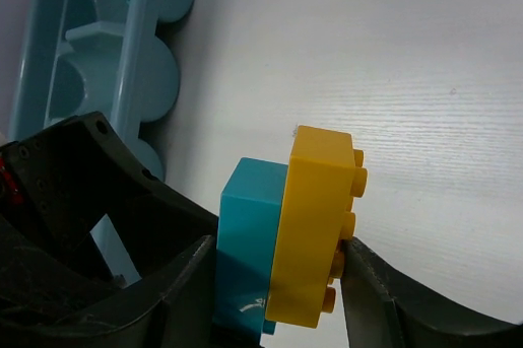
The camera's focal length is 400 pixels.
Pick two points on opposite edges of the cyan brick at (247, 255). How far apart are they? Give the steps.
True size ~ 6.2 cm
Edge pixels: (242, 332), (255, 160)
Size in the image = sqrt((255 - 242)**2 + (332 - 160)**2) = 172 px
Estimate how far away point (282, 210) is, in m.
0.123
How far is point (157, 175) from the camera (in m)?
0.476
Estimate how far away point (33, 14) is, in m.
0.583
